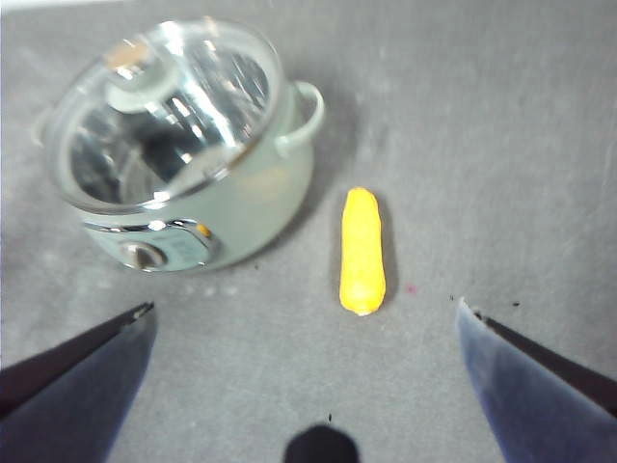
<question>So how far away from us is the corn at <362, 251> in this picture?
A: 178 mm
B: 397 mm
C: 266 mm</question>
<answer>B</answer>
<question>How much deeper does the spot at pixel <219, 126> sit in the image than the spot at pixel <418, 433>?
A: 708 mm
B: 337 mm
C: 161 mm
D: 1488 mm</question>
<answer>C</answer>
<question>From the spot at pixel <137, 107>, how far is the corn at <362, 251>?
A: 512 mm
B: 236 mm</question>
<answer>B</answer>
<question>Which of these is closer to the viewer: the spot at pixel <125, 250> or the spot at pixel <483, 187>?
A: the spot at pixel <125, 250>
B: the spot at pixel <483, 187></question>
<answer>A</answer>
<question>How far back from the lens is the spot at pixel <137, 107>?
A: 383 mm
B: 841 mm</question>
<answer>A</answer>
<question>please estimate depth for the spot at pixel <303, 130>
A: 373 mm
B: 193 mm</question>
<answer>A</answer>
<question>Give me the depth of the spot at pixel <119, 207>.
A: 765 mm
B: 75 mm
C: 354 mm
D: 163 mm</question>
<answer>C</answer>
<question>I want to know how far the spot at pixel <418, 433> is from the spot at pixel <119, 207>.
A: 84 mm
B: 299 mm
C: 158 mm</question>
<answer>B</answer>
